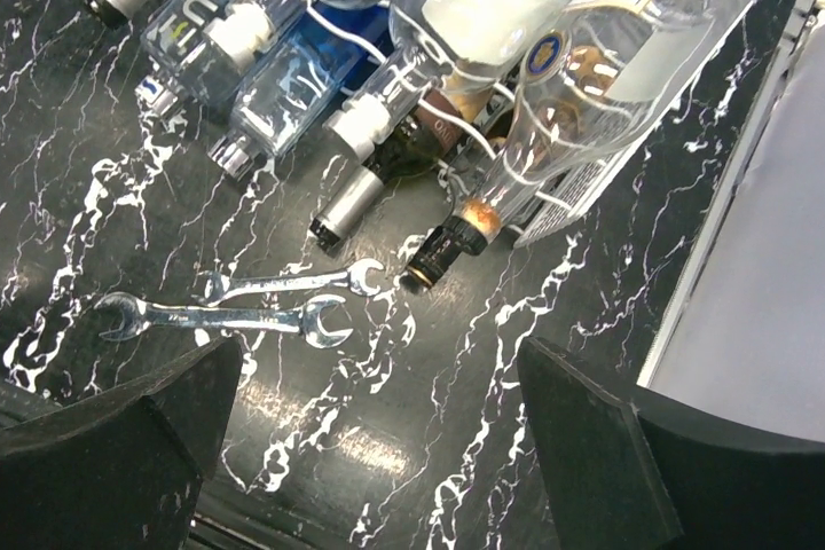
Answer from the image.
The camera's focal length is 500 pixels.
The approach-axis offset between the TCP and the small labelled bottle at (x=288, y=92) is 11 in.
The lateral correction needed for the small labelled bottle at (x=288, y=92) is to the left.
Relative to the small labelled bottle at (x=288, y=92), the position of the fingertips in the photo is lower.
